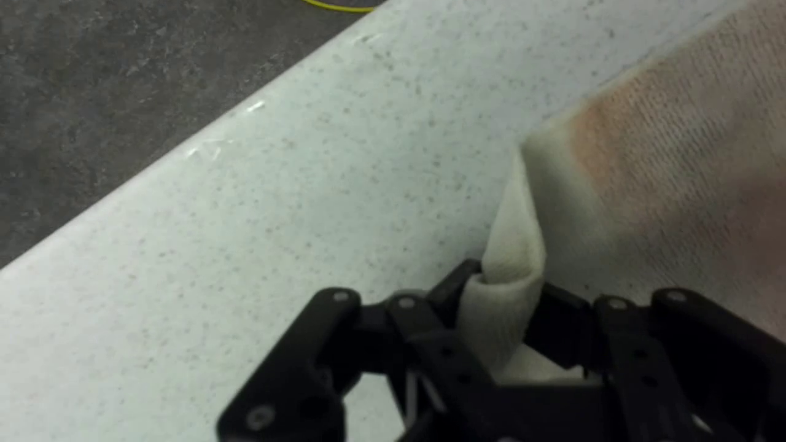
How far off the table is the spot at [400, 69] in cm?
Its height is 0.0 centimetres.
